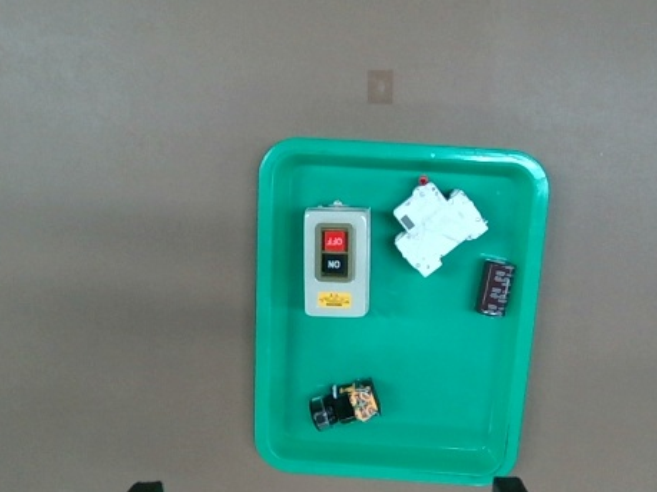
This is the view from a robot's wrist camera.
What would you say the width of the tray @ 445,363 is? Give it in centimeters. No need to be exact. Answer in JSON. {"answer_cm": 26}
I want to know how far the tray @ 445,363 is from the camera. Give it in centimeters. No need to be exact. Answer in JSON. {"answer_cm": 55}
